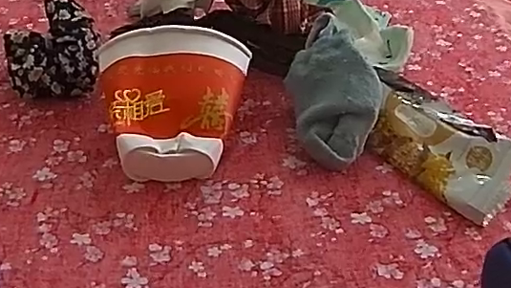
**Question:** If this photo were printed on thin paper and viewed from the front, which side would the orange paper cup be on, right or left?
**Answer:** left

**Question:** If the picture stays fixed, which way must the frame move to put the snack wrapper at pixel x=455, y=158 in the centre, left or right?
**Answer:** right

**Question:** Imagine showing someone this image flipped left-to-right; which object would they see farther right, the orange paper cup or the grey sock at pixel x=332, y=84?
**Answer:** the orange paper cup

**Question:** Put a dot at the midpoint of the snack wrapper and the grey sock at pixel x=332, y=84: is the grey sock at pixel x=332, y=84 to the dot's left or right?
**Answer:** left

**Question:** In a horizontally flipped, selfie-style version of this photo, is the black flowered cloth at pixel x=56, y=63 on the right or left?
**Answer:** right

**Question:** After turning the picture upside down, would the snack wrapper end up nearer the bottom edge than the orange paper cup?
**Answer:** no

